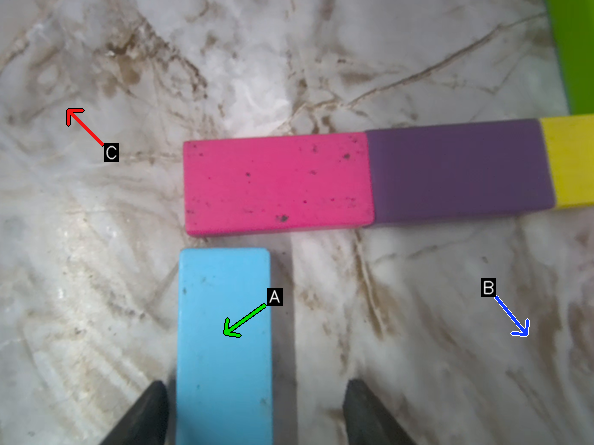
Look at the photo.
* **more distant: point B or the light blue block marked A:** Point B.
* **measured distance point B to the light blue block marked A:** 10.8 centimeters.
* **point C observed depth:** 9.8 centimeters.
